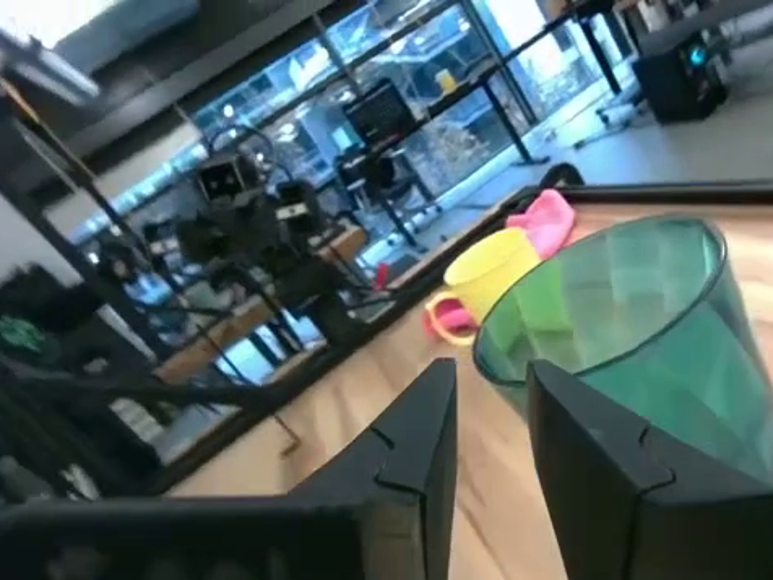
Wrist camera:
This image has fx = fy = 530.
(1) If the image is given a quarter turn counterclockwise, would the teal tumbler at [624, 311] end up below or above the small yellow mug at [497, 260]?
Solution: Above
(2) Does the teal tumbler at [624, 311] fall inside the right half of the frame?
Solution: Yes
